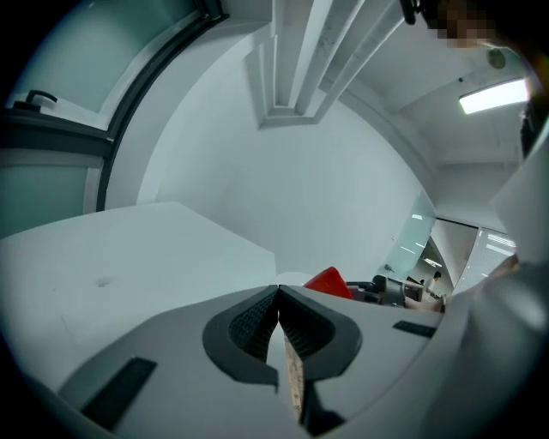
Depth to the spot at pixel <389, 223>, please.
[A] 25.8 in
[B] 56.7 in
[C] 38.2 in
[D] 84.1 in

[B]

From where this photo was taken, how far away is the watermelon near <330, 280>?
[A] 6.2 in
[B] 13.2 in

[A]

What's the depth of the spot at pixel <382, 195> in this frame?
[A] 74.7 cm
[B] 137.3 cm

[B]

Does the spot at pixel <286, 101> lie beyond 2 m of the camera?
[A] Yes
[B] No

[B]

